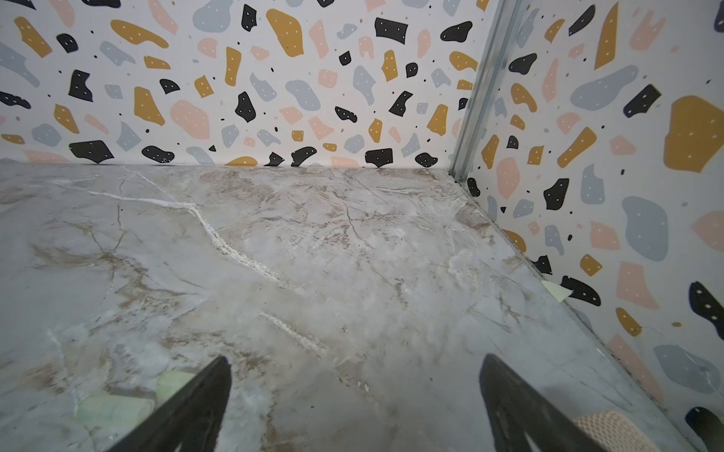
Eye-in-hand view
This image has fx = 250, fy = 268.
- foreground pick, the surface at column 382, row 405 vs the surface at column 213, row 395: The surface at column 213, row 395.
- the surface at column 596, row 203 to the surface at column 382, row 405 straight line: 32 centimetres.
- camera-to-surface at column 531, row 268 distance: 30 centimetres.
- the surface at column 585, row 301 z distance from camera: 30 centimetres.
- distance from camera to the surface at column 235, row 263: 27 centimetres.
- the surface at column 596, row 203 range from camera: 29 centimetres.
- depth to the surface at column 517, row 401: 7 centimetres.
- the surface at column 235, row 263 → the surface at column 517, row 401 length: 26 centimetres.
